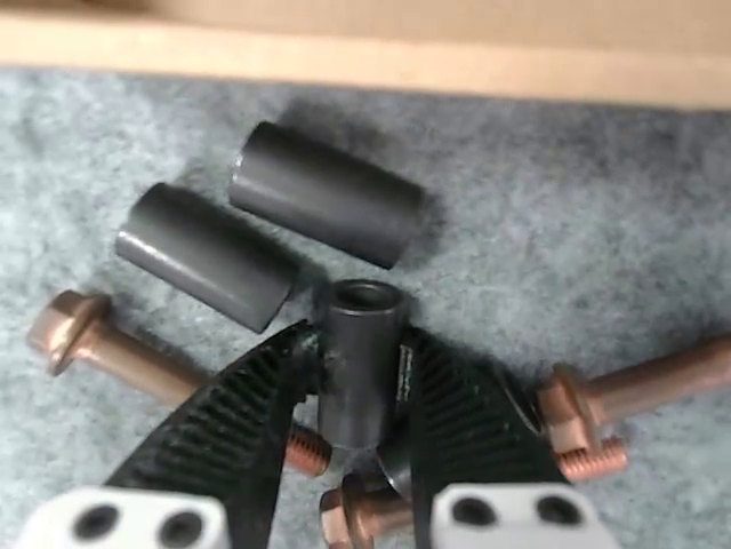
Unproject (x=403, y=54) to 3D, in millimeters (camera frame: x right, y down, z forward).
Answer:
(5, -24, 59)

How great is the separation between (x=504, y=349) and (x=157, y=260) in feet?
0.24

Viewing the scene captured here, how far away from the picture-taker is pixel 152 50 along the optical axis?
60mm

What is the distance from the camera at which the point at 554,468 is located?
8.4 centimetres

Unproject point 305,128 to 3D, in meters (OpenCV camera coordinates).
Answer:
(-0.010, -0.026, 0.097)

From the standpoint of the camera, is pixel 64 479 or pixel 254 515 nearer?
pixel 254 515

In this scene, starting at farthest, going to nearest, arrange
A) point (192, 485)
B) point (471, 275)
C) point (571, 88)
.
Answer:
point (471, 275) → point (192, 485) → point (571, 88)

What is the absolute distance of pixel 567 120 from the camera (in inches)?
3.65

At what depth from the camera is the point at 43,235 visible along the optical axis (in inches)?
4.33

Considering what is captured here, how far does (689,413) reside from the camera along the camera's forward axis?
0.12 metres

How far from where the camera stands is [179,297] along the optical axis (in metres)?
0.11

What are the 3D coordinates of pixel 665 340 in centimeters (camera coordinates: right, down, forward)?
(6.4, 1.5, 10.9)

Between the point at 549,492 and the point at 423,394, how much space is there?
3.0cm

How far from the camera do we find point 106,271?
112mm

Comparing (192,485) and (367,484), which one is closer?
(192,485)

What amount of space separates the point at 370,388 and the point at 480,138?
0.05 m

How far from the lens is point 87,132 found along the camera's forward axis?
0.329 ft

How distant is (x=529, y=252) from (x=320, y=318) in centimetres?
4.4

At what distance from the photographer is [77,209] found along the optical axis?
0.11m

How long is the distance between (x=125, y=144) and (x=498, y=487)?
91mm

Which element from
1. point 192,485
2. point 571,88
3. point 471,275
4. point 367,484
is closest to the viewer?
point 571,88

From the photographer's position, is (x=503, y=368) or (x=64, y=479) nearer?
(x=503, y=368)

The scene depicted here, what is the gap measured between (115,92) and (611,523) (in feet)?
0.49
